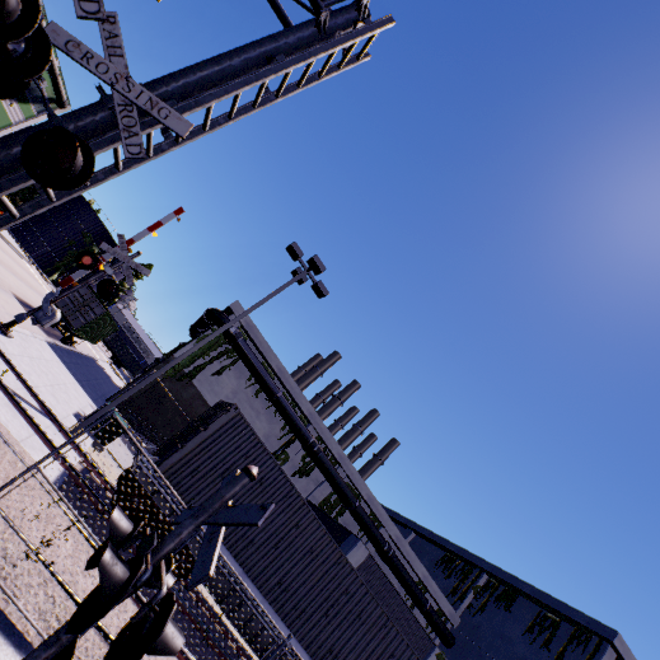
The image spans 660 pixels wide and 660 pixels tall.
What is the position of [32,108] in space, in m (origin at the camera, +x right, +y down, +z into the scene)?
(-35.61, -26.35, 45.87)

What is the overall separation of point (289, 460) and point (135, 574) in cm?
2896

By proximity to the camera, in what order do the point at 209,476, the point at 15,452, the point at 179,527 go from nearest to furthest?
1. the point at 179,527
2. the point at 15,452
3. the point at 209,476

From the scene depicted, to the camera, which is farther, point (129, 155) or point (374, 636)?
point (374, 636)

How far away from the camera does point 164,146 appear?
5.74 m

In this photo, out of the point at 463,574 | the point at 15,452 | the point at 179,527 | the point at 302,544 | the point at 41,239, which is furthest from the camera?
the point at 41,239

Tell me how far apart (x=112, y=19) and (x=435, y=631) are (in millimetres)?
39846

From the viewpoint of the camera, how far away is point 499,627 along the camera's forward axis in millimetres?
31753

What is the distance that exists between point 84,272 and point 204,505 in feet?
47.5

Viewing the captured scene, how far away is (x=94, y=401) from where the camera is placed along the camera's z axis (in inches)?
815

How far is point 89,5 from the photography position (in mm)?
3600

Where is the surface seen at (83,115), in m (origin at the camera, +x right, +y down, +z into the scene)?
(-3.06, -2.65, 4.79)

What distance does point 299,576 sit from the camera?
1143 centimetres

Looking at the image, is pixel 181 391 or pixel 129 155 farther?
pixel 181 391

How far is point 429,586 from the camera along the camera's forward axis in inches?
1288

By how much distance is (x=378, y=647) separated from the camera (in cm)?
1218

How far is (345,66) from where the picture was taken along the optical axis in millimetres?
7240

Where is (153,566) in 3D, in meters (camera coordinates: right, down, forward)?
(-1.05, 1.39, 2.34)

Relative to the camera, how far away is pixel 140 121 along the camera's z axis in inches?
192

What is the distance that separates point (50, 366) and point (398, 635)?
16.0 metres

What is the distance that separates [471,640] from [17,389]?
1429 inches

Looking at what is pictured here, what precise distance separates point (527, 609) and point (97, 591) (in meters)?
39.0
